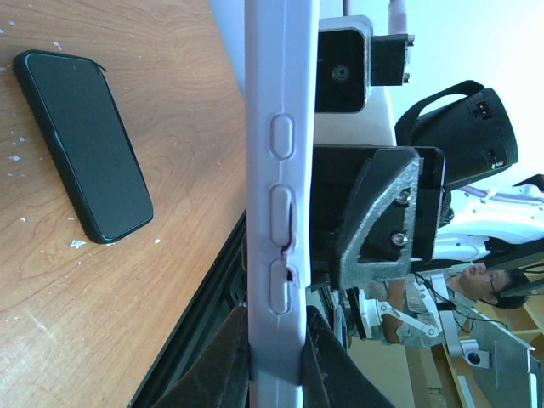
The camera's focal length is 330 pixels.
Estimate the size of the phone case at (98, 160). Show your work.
Actual size: about 15.0 cm
Edge pixels: (51, 53), (130, 232)
Size in the image = sqrt((130 - 51)^2 + (232 - 53)^2) = 196 px
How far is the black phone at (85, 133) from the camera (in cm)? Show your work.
Actual size: about 15.1 cm
Edge pixels: (50, 52), (129, 233)
Size in the image = sqrt((129 - 50)^2 + (233 - 52)^2) = 197 px
Distance = focal length * actual size / size in the image = 330 * 15.1 / 197 = 25.3 cm
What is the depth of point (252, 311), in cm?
6.9
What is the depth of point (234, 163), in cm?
56.6
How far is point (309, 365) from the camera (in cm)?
6.9
